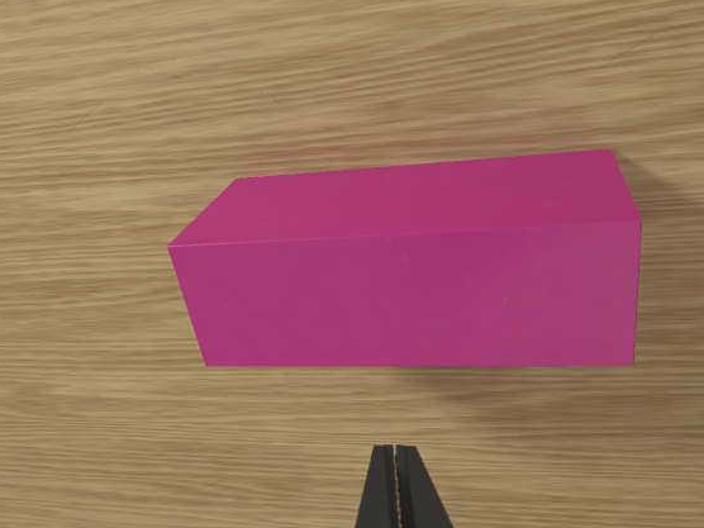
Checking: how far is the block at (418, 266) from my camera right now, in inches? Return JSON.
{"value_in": 7.2}
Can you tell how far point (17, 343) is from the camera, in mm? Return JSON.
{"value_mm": 316}
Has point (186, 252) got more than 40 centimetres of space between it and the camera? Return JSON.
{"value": false}
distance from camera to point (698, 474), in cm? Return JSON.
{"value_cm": 26.7}
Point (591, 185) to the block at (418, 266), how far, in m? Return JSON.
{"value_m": 0.057}
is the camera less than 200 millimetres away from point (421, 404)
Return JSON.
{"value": false}
